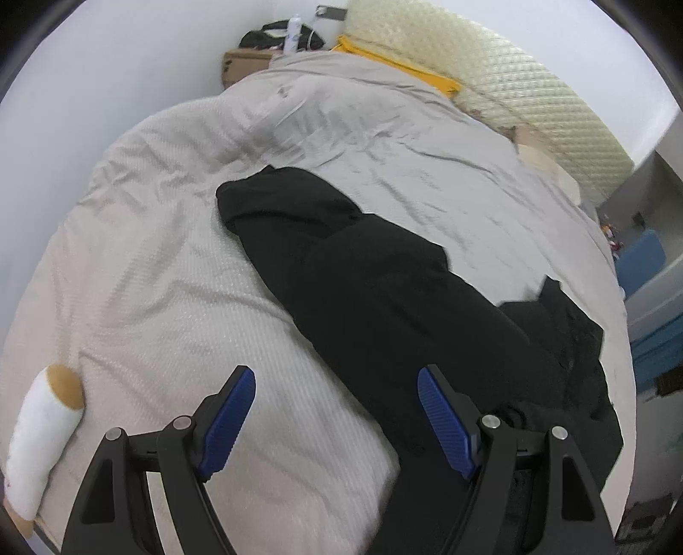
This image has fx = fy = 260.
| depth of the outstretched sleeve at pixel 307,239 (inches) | 12 |
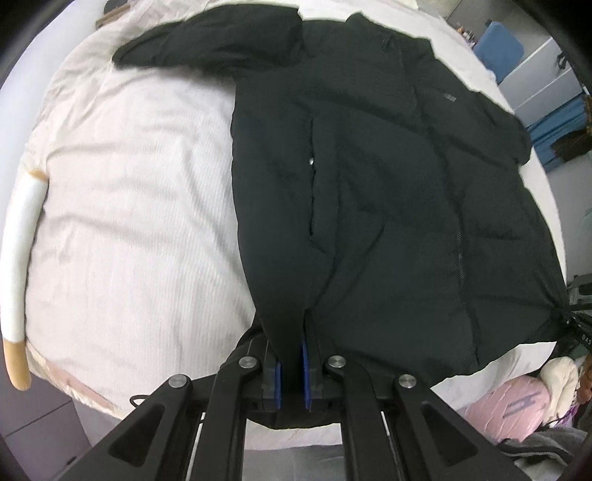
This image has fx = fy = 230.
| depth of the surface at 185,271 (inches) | 9 |
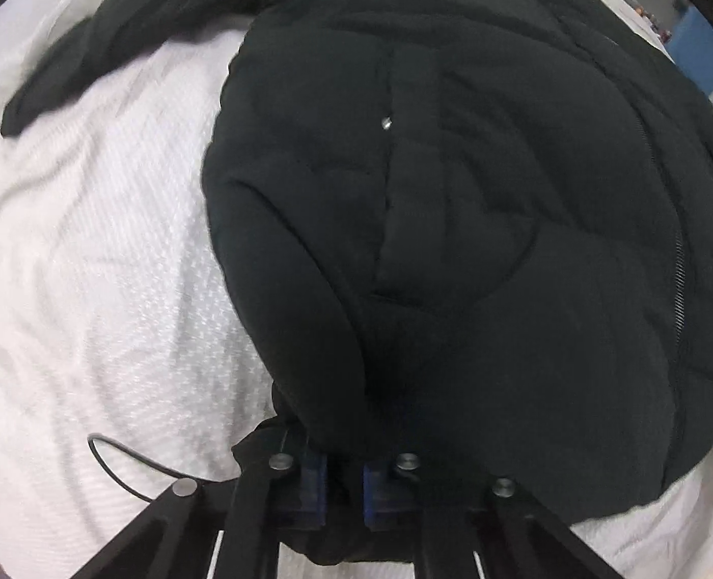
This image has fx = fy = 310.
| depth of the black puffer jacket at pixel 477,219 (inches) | 5 |
